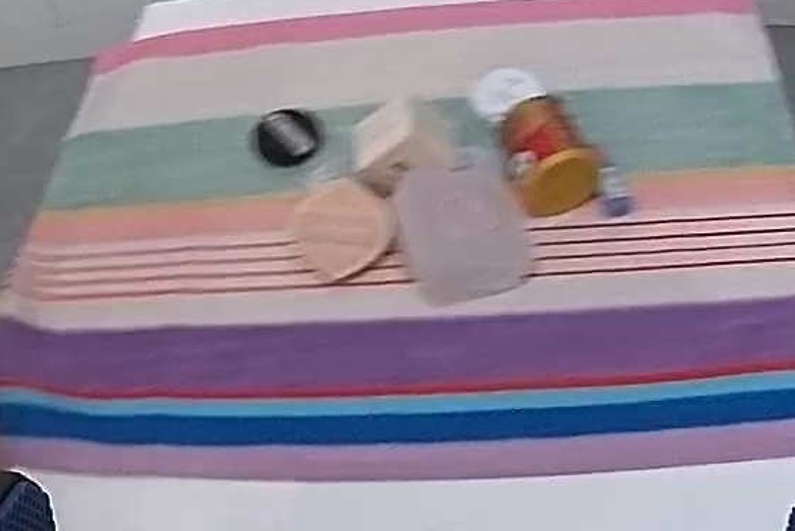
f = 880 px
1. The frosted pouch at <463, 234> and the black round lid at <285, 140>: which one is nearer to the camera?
The frosted pouch
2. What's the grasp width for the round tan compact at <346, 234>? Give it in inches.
2.9 in
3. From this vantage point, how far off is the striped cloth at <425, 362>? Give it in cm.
55.3 cm
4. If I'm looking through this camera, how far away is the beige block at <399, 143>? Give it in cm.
58.3 cm
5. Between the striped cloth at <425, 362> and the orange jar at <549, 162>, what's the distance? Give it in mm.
153 mm
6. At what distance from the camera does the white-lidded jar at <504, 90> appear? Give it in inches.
25.9 in
